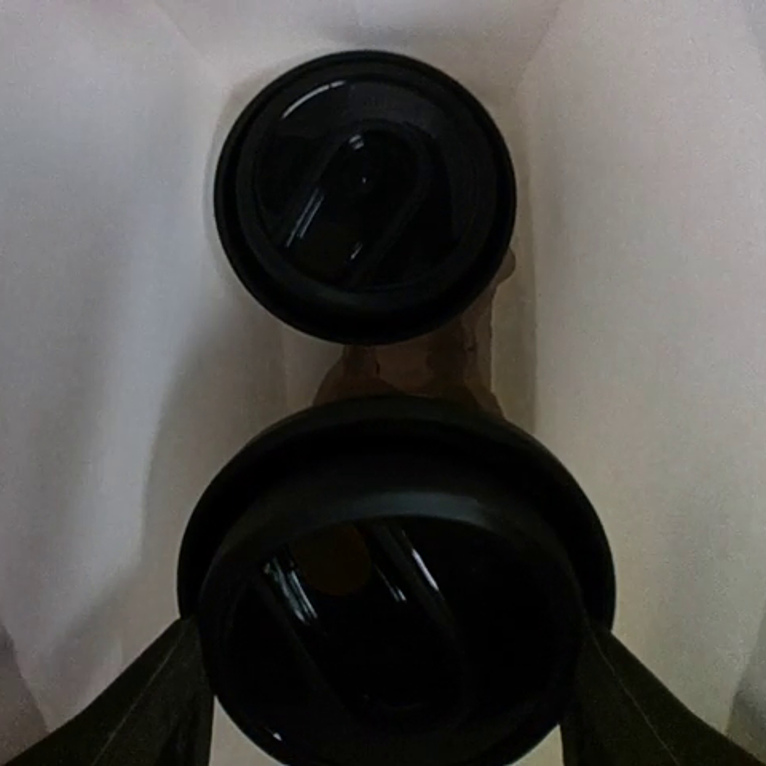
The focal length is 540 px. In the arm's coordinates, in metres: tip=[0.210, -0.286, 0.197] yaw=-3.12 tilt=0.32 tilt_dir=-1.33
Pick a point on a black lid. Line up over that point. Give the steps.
Black lid: at (396, 570)
Going straight down, the gripper lands at: (384, 651)
Gap right in the image ≈ 0.002 m
Gap up in the image ≈ 0.021 m
Image right, in the arm's axes = (cos(yaw), sin(yaw)) = (cos(-3.12), sin(-3.12)) = (-1.000, -0.022)
Image up, in the arm's axes = (-sin(yaw), cos(yaw)) = (0.022, -1.000)
Move = gap right * image right + gap up * image up = 0.002 * (-1.000, -0.022) + 0.021 * (0.022, -1.000) = (-0.002, -0.021) m
New position = tip + move = (0.210, -0.286) + (-0.002, -0.021) = (0.208, -0.307) m
Distance to move = sqrt((-0.002)^2 + (-0.021)^2) = 0.021 m
Lined up already (within 0.02 m)? 0.021 >= 0.02, so no
